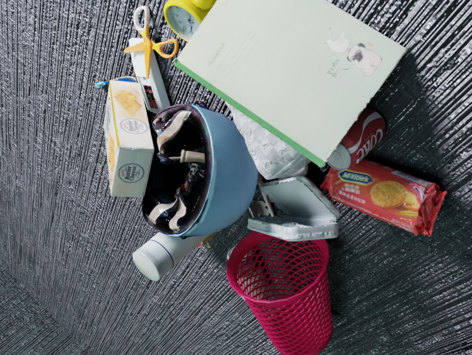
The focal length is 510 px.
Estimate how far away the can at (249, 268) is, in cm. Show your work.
Opposite edges: (245, 241), (245, 298)
Actual size across the view ≈ 12.0 cm
Apparent size = 298 - 241 = 57 px
Depth = focal length · actual size / apparent size = 510 · 12.0 / 57 = 107.4 cm
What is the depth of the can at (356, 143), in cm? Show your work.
Opposite edges: (379, 113), (338, 170)
Actual size across the view ≈ 9.6 cm
Apparent size = √((379 - 338)² + (170 - 113)²) = 70 px
Depth = focal length · actual size / apparent size = 510 · 9.6 / 70 = 69.9 cm
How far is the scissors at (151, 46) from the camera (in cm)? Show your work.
Opposite edges: (135, 10), (175, 56)
Actual size across the view ≈ 10.5 cm
Apparent size = √((175 - 135)² + (56 - 10)²) = 61 px
Depth = focal length · actual size / apparent size = 510 · 10.5 / 61 = 87.8 cm
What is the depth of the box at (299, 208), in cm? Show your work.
Opposite edges: (248, 218), (339, 217)
Actual size across the view ≈ 15.0 cm
Apparent size = √((339 - 248)² + (218 - 217)²) = 91 px
Depth = focal length · actual size / apparent size = 510 · 15.0 / 91 = 84.1 cm
